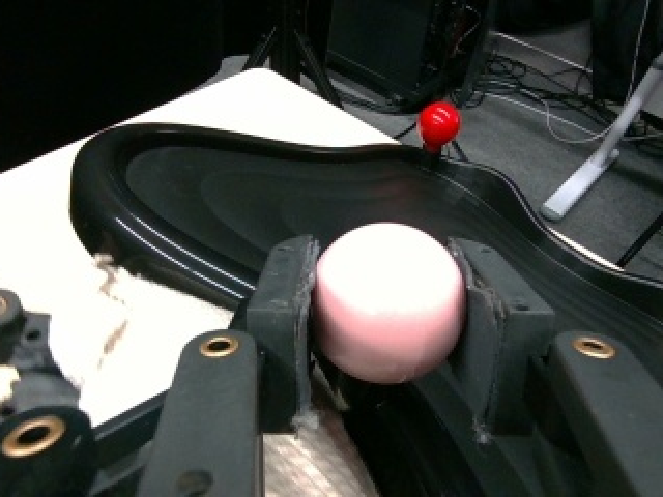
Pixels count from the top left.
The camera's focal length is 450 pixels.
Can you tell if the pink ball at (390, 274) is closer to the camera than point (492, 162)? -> Yes
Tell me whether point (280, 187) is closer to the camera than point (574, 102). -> Yes
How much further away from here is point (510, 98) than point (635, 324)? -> 158.6 cm
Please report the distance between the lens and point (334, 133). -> 54.6 cm
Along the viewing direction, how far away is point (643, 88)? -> 132.2 cm
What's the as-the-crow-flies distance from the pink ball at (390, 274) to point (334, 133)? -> 48.6 cm
